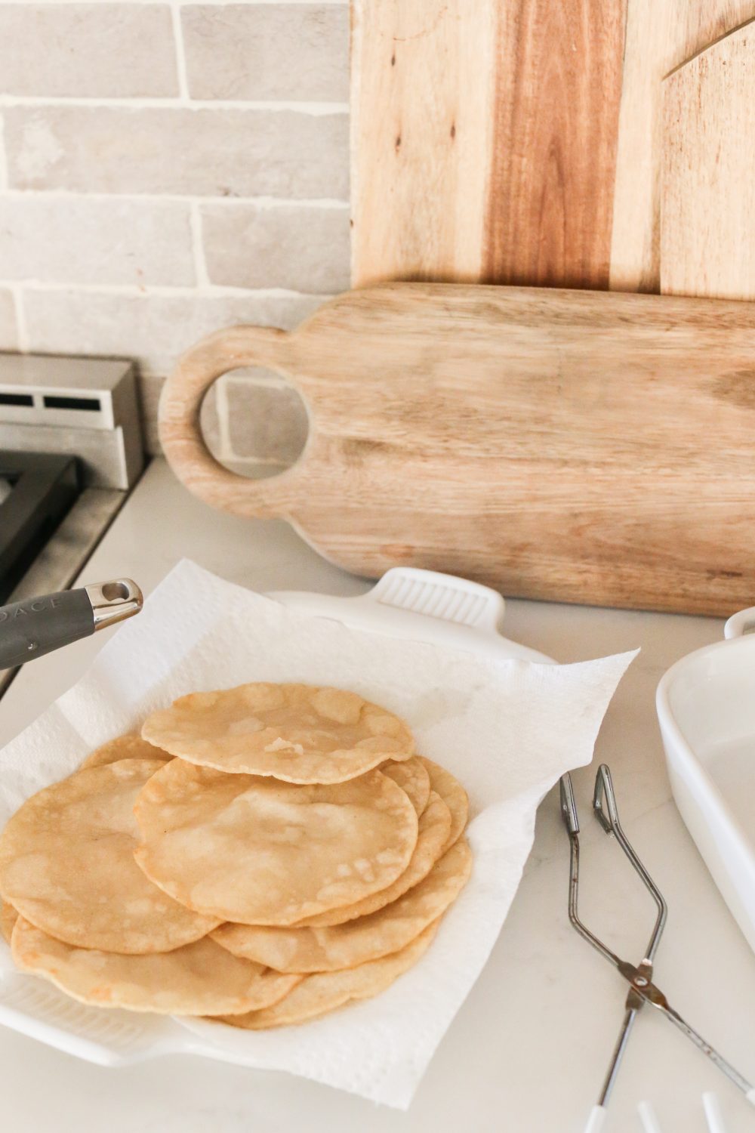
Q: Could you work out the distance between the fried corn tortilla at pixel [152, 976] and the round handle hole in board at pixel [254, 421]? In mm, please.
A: about 480 mm
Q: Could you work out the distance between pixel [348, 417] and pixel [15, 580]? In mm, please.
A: about 238 mm
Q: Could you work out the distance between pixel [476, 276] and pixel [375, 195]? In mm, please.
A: about 78 mm
